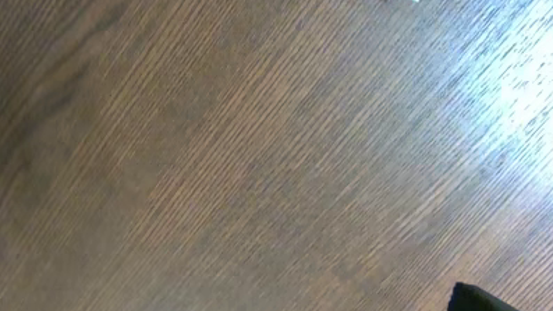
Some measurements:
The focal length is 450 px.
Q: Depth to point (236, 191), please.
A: 24.4 centimetres
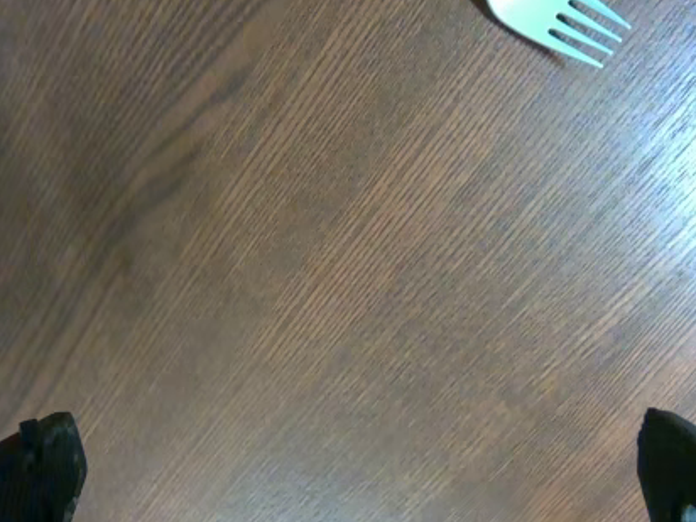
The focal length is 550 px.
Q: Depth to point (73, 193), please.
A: 23.8 centimetres
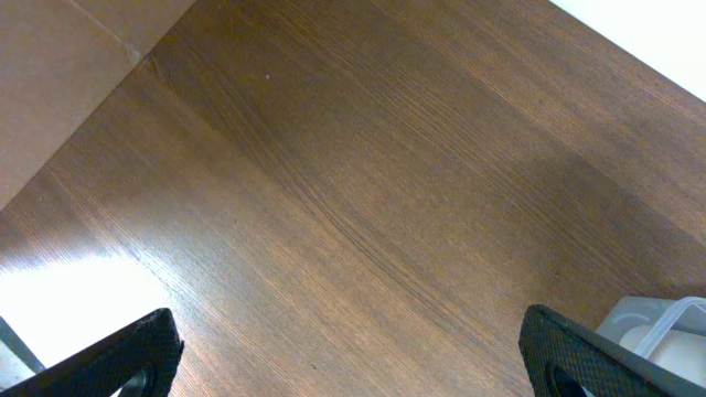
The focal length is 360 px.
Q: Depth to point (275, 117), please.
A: 48.7 centimetres
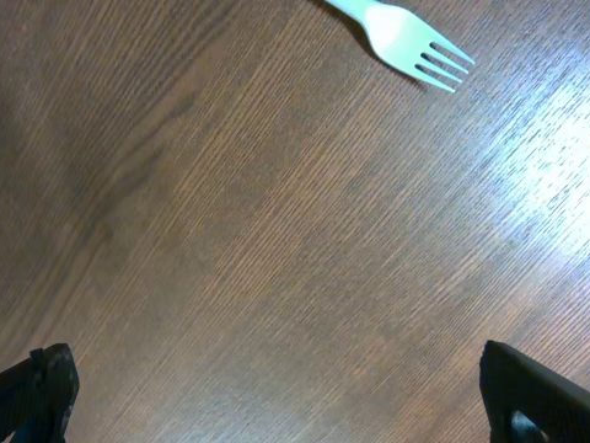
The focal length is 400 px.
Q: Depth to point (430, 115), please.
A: 22.2 centimetres
